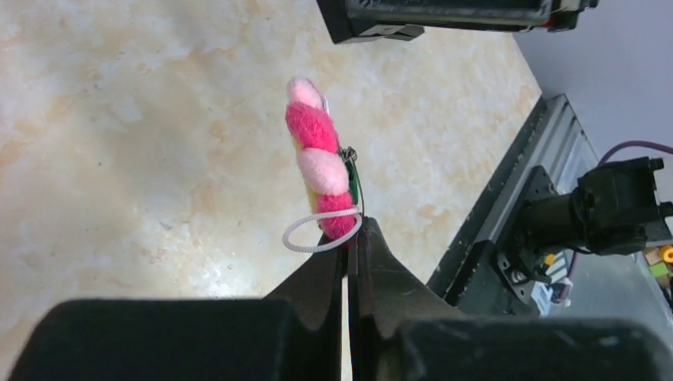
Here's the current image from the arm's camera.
| farther from camera (the point at (293,170) vs the point at (601,128)) | The point at (601,128) |
| the point at (151,33) depth (from camera) | 27.5 cm |
| distance from the point at (151,33) to the point at (293,170) | 13.0 cm |
| the point at (450,196) vs the point at (303,195) farther | The point at (450,196) |
| the point at (25,155) distance from lens | 22.0 cm |
